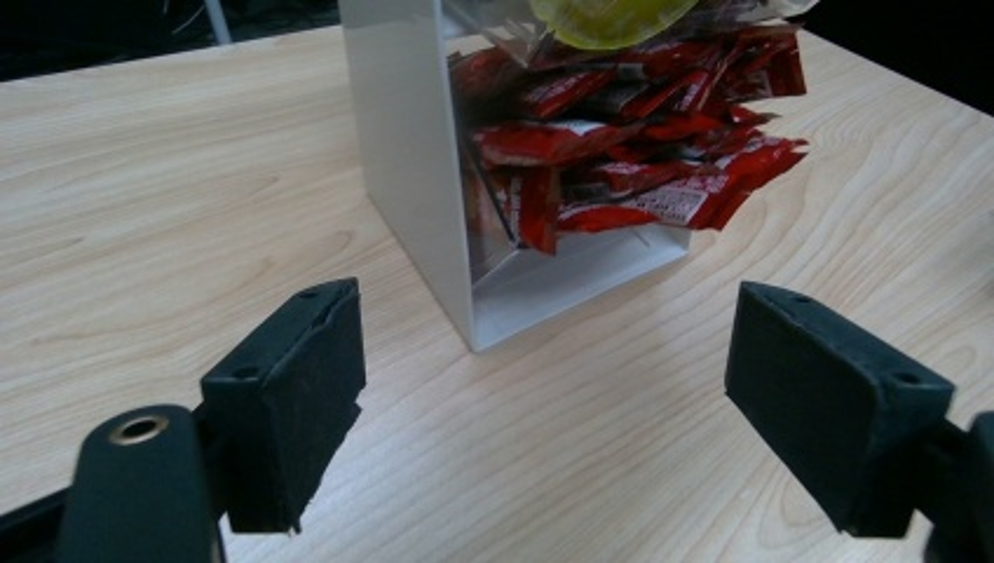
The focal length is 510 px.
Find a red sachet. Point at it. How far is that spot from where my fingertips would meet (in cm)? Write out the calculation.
Where the fingertips would meet: at (540, 315), depth ~ 11.4 cm
Red sachet: at (516, 144), depth ~ 14.7 cm
Forward = object depth - fingertip depth = 14.7 - 11.4 = 3.3 cm
Right of the fingertips ~ -0.4 cm
Down from the fingertips ~ -4.7 cm
Straight-line distance = sqrt(forward**2 + right**2 + down**2) = sqrt(3.3**2 + (-0.4)**2 + (-4.7)**2) = 5.8 cm
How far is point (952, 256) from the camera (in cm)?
30.1
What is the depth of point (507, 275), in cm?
25.8
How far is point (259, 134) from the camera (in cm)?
32.0
